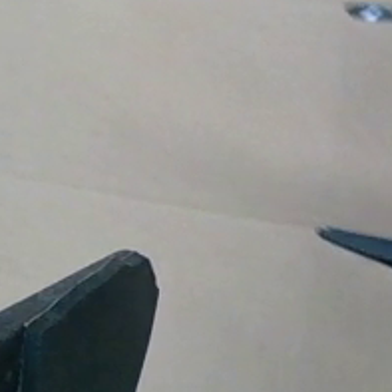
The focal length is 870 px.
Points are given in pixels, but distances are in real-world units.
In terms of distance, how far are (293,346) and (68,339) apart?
12.6 cm

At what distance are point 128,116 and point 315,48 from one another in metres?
0.059

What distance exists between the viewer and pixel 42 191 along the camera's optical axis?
0.268m

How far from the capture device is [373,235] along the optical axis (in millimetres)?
221

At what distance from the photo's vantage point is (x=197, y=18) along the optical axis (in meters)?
0.234

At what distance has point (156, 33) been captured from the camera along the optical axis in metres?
0.241

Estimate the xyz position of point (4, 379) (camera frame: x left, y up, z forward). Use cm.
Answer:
(2.0, -2.0, 10.5)

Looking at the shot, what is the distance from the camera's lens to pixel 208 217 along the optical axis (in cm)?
24.4

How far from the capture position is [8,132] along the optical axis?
0.886ft

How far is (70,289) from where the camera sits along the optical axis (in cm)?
12.9

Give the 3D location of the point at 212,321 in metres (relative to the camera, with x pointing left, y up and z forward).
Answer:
(-0.005, -0.035, 0.249)

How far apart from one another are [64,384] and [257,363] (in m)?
0.131

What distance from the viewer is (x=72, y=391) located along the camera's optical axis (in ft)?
0.404

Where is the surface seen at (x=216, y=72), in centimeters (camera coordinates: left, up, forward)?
(-0.6, 3.3, 23.4)

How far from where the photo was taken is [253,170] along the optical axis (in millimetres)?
234
